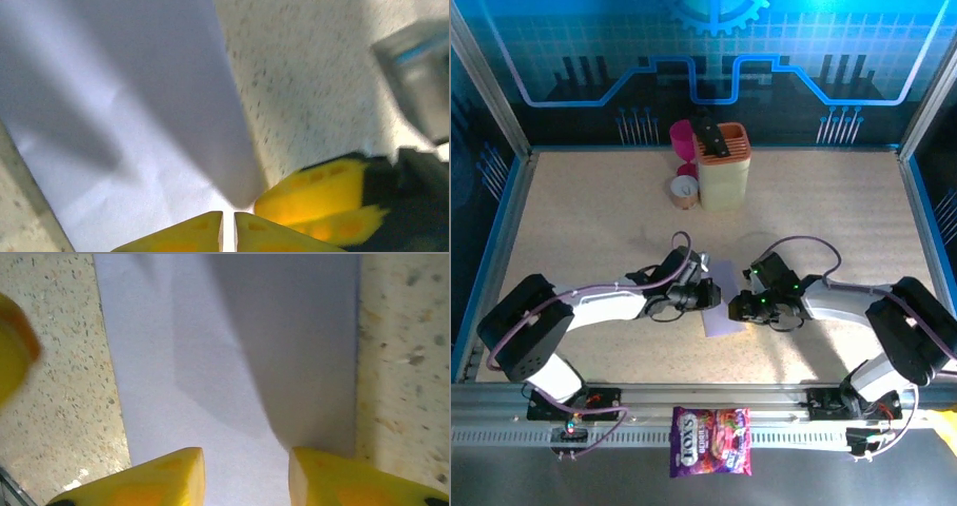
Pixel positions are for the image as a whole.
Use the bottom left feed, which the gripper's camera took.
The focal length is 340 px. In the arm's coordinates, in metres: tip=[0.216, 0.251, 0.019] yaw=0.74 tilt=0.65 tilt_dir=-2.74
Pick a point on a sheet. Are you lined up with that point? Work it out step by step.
Sheet: pixel (222, 301)
Where the gripper would land if lowered straight down: (266, 447)
Error right in the image ≈ -0.013 m
Error up in the image ≈ 0.043 m
Image right, in the arm's axes = (cos(yaw), sin(yaw)) = (cos(0.74), sin(0.74)) = (0.738, 0.674)
Image up, in the arm's axes = (-sin(yaw), cos(yaw)) = (-0.674, 0.738)
Move = error right × image right + error up × image up = -0.013 × (0.738, 0.674) + 0.043 × (-0.674, 0.738) = (-0.039, 0.023) m
New position = tip + move = (0.216, 0.251) + (-0.039, 0.023) = (0.177, 0.274) m
Distance to move = √((-0.039)² + 0.023²) = 0.045 m
Lined up (within 0.02 m)? 0.045 ≥ 0.02, so no
